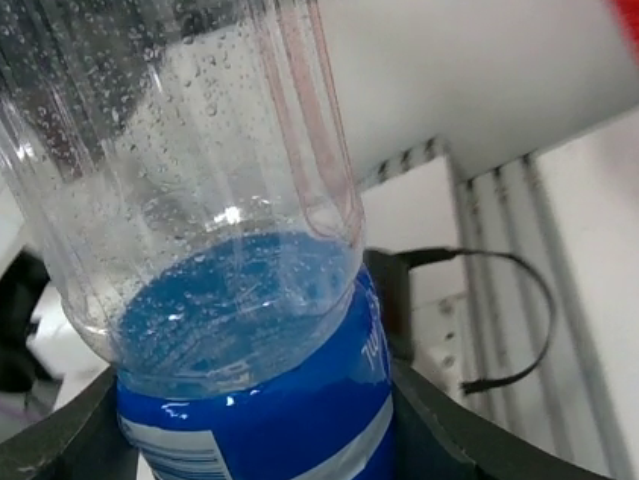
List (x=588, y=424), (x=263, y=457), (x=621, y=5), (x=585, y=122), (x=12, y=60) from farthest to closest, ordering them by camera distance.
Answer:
(x=585, y=122)
(x=588, y=424)
(x=621, y=5)
(x=263, y=457)
(x=12, y=60)

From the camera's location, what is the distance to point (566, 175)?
556mm

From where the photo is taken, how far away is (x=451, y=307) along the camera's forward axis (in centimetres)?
51.3

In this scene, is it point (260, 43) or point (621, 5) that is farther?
point (621, 5)

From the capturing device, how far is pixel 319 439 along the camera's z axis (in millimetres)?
100

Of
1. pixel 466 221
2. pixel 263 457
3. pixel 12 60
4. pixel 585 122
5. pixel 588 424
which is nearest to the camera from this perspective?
pixel 12 60

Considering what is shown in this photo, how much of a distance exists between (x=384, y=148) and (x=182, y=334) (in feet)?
2.114

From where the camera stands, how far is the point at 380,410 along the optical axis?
113 mm

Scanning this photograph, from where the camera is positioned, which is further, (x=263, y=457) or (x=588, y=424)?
(x=588, y=424)

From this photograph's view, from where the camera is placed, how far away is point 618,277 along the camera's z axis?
0.459m

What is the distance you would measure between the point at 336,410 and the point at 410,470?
1.9 cm

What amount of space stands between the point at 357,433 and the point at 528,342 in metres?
0.391

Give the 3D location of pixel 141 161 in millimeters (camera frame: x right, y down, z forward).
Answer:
(-27, -12, 88)

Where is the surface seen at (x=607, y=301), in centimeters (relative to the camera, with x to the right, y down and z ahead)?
(21.0, 4.6, 45.0)

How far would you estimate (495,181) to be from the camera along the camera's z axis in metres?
0.612

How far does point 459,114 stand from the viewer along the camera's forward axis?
2.293 feet

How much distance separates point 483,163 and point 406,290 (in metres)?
0.381

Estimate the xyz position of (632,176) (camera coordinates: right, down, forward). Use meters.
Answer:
(0.255, -0.051, 0.513)

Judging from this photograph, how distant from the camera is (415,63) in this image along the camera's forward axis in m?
0.654

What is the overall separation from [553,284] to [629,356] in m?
0.088

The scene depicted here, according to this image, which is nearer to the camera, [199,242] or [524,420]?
[199,242]

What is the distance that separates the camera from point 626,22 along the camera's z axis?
0.322 m

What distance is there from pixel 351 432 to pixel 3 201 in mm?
282
